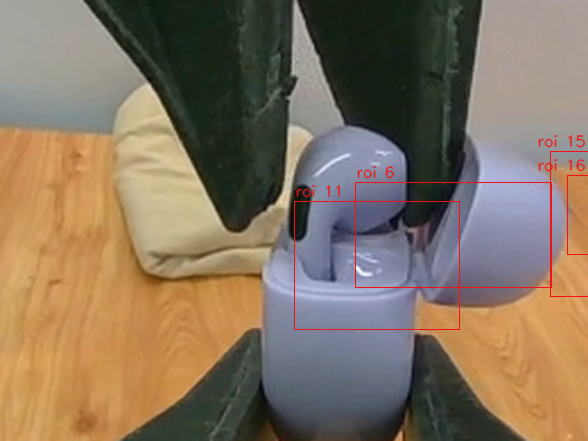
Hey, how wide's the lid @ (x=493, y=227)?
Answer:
1.6 cm, roughly.
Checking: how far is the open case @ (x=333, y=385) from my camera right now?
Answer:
It's about 11.1 cm away.
